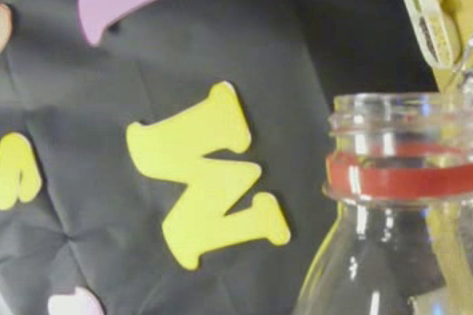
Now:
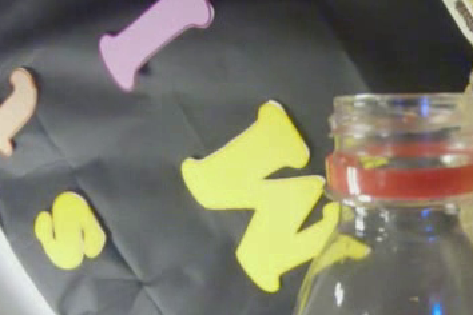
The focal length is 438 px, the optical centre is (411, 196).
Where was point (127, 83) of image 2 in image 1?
[95, 38]
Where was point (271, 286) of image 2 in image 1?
[190, 263]
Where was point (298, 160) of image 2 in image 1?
[239, 145]
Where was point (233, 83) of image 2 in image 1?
[193, 57]
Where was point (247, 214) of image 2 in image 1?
[180, 188]
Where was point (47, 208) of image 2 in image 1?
out of view
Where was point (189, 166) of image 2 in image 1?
[134, 130]
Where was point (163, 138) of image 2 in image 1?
[116, 98]
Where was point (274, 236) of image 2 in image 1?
[202, 215]
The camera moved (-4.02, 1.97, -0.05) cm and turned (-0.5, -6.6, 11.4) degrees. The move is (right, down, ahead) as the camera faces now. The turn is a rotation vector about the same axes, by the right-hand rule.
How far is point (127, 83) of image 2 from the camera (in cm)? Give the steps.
Same point in image 1: (95, 38)
Lens distortion: too large to triangulate
Estimated depth ~ 75.5 cm
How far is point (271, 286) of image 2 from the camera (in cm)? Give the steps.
Same point in image 1: (190, 263)
Lens distortion: too large to triangulate
Estimated depth ~ 87.9 cm
